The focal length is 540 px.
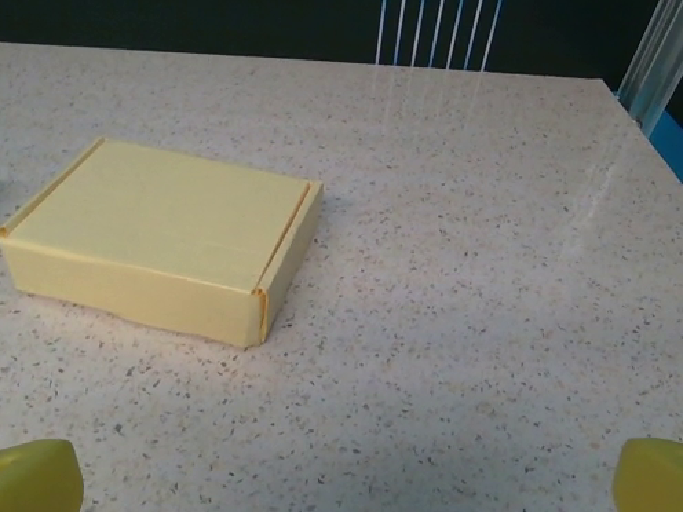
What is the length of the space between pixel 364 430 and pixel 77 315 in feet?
0.561

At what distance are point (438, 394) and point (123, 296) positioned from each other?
0.573ft

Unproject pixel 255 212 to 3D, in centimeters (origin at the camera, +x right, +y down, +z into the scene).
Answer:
(-4.9, -2.5, 31.0)

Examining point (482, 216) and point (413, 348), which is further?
point (482, 216)

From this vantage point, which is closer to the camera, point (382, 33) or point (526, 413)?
point (526, 413)

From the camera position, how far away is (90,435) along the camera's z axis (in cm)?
24.9

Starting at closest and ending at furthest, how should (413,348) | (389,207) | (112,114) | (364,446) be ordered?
(364,446) → (413,348) → (389,207) → (112,114)

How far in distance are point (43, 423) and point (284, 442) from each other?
115mm

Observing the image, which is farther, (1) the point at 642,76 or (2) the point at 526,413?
(1) the point at 642,76

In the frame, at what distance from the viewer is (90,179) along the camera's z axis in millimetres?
322

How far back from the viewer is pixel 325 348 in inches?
11.63

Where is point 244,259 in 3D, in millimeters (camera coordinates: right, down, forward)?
(-51, 2, 281)

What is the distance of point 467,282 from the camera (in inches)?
13.42

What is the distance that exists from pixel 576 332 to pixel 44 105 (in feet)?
1.476

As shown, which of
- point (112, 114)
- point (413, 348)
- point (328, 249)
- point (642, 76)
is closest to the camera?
point (413, 348)

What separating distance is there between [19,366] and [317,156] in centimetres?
25.4

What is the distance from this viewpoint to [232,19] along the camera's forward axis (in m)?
0.527

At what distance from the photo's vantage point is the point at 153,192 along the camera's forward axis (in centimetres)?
31.7

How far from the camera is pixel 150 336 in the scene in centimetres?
29.3

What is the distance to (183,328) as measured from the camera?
29.1 cm

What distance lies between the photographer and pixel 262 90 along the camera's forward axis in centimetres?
50.2

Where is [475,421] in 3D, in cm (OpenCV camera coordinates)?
(6.8, 8.4, 27.0)

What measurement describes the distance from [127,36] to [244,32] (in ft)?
0.383
